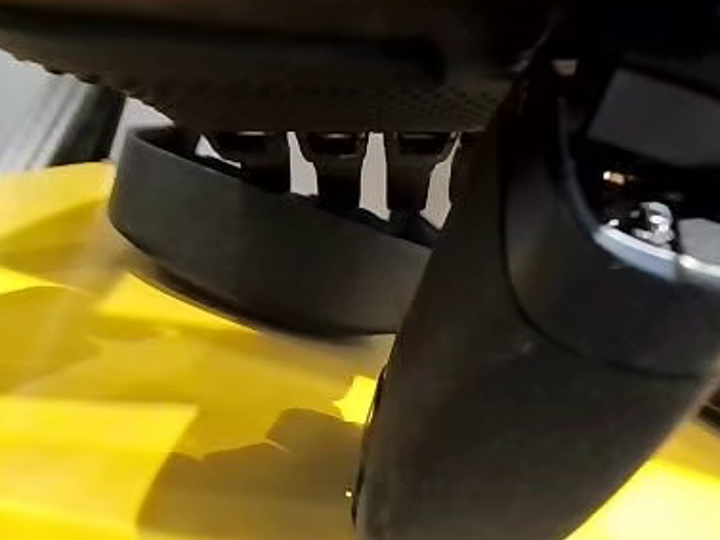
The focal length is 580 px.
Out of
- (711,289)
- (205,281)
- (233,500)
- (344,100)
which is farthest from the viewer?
(205,281)

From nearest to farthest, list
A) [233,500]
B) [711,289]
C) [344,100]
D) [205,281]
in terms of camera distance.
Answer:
[711,289], [344,100], [233,500], [205,281]

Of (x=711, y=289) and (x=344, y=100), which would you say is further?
(x=344, y=100)

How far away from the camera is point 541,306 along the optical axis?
6.5 centimetres

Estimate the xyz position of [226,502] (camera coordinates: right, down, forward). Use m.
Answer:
(-0.025, 0.043, 0.112)

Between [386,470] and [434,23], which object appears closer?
[434,23]

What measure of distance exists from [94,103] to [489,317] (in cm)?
45.3

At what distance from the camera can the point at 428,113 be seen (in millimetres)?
82

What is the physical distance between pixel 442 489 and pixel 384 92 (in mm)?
56

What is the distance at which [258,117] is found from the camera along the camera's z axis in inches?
3.41

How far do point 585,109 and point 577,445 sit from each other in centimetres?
4.2

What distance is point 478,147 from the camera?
0.071 meters

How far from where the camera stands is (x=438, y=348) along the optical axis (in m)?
0.078

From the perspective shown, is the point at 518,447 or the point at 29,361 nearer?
the point at 518,447

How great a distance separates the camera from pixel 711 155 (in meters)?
0.061

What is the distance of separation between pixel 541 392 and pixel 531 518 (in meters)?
0.023

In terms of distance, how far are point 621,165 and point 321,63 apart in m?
0.036

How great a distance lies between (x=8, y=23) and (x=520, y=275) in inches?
2.42

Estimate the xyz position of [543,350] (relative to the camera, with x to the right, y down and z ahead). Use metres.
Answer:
(0.022, 0.009, 0.068)

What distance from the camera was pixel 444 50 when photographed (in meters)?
0.063

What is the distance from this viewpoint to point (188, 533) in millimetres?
104

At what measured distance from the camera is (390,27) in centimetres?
5.9

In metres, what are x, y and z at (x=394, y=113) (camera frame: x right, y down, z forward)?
(0.005, -0.023, 0.082)
